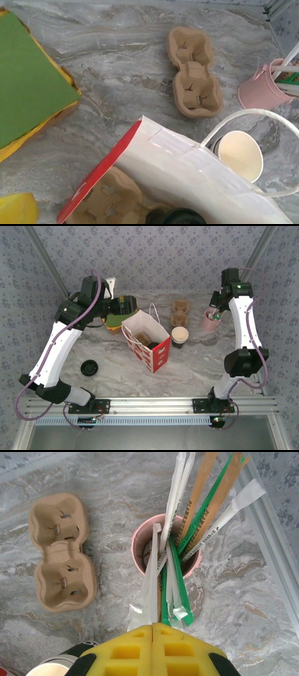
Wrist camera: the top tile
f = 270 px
the brown pulp cup carrier at [110, 208] z distance from camera: 436 millimetres
camera-nearest of the spot at [211, 34] and the spot at [78, 89]: the spot at [78, 89]
camera range to the spot at [72, 127]: 483 millimetres
additional distance the spot at [87, 7] beyond the spot at [30, 122]: 186 millimetres
range to the spot at [104, 83]: 534 millimetres
the spot at [110, 19] depth from viewpoint: 596 millimetres
direct distance the spot at [30, 122]–the brown pulp cup carrier at [110, 208]: 184 millimetres
